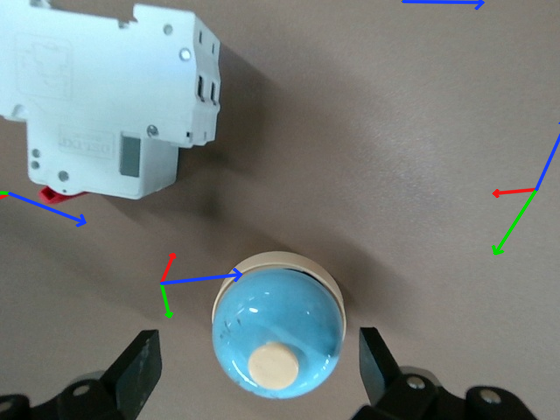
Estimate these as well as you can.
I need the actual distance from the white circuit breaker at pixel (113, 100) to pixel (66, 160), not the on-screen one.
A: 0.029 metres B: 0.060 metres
A
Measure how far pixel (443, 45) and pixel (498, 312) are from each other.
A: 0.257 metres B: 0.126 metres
B
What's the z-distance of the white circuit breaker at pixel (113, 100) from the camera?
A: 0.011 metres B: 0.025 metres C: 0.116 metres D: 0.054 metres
C
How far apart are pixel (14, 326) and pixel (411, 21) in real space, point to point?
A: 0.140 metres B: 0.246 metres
B
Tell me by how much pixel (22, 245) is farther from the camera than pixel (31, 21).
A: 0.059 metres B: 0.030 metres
A
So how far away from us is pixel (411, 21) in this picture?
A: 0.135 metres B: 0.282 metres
A
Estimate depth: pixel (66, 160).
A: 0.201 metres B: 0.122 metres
B
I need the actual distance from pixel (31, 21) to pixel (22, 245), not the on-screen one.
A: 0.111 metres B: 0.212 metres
A
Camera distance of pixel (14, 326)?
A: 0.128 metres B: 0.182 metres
B
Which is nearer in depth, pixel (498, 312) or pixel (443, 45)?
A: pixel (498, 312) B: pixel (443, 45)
B
